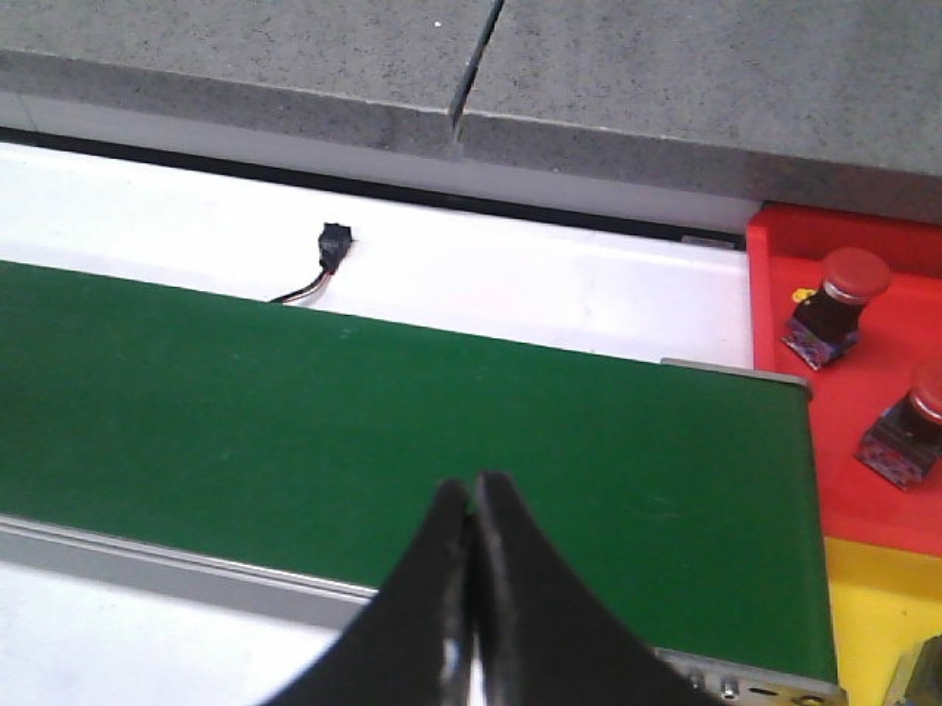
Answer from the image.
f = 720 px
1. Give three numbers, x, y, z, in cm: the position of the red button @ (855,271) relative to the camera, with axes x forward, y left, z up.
(42.1, -22.4, 3.7)
